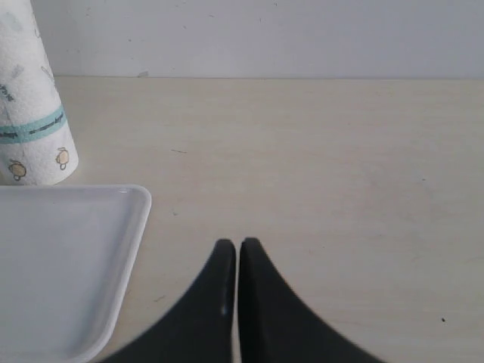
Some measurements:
Vector, fingertips to the roll, camera axes x right, y up, z backward, centimeters. -> [-21.3, 5.0, -27.6]
